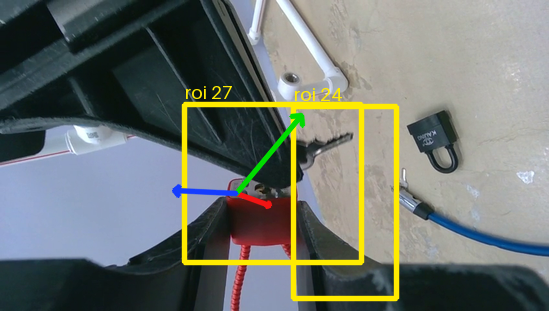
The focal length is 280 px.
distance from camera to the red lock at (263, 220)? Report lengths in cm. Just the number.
12.7

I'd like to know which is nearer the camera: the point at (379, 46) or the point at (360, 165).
point at (379, 46)

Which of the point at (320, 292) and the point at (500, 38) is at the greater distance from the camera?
point at (500, 38)

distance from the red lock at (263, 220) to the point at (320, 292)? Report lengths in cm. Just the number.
6.7

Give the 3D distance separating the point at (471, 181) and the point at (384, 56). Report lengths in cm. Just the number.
23.6

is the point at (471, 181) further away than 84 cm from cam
No

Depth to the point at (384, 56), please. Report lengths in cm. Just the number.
46.3

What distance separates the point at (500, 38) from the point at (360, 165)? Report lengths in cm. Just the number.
32.7

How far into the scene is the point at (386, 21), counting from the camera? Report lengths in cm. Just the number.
44.2

